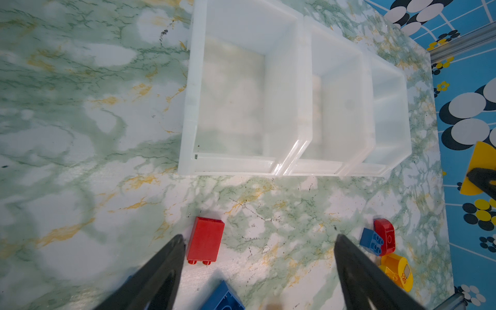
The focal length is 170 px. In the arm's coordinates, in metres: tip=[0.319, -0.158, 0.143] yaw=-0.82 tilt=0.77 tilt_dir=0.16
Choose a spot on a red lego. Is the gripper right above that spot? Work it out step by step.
Red lego: at (204, 244)
Spot straight below the gripper: (204, 205)
Error right in the picture ≈ -0.002 m
Error up in the picture ≈ -0.037 m
Picture right, in the arm's axes = (cos(yaw), sin(yaw)) = (cos(-0.82), sin(-0.82)) = (0.682, -0.731)
Picture up, in the arm's axes = (-sin(yaw), cos(yaw)) = (0.731, 0.682)
Move = error right × picture right + error up × picture up = -0.002 × (0.682, -0.731) + (-0.037) × (0.731, 0.682) = (-0.028, -0.024) m
Goal = tip + move = (0.319, -0.158) + (-0.028, -0.024) = (0.291, -0.182) m
Distance to move = √((-0.028)² + (-0.024)²) = 0.037 m
Lined up (within 0.02 m)? 0.037 ≥ 0.02, so no
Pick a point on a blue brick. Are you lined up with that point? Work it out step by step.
Blue brick: at (371, 241)
Spot straight below the gripper: (204, 205)
Error right in the picture ≈ 0.297 m
Error up in the picture ≈ -0.084 m
Picture right, in the arm's axes = (cos(yaw), sin(yaw)) = (cos(-0.82), sin(-0.82)) = (0.682, -0.731)
Picture up, in the arm's axes = (-sin(yaw), cos(yaw)) = (0.731, 0.682)
Move = error right × picture right + error up × picture up = 0.297 × (0.682, -0.731) + (-0.084) × (0.731, 0.682) = (0.141, -0.274) m
Goal = tip + move = (0.319, -0.158) + (0.141, -0.274) = (0.460, -0.432) m
Distance to move = √(0.141² + (-0.274)²) = 0.308 m
Lined up (within 0.02 m)? 0.308 ≥ 0.02, so no
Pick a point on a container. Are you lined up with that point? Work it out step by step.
Container: at (247, 127)
Spot straight below the gripper: (204, 205)
Error right in the picture ≈ 0.053 m
Error up in the picture ≈ 0.094 m
Picture right, in the arm's axes = (cos(yaw), sin(yaw)) = (cos(-0.82), sin(-0.82)) = (0.682, -0.731)
Picture up, in the arm's axes = (-sin(yaw), cos(yaw)) = (0.731, 0.682)
Move = error right × picture right + error up × picture up = 0.053 × (0.682, -0.731) + 0.094 × (0.731, 0.682) = (0.105, 0.025) m
Goal = tip + move = (0.319, -0.158) + (0.105, 0.025) = (0.424, -0.133) m
Distance to move = √(0.105² + 0.025²) = 0.108 m
Lined up (within 0.02 m)? 0.108 ≥ 0.02, so no
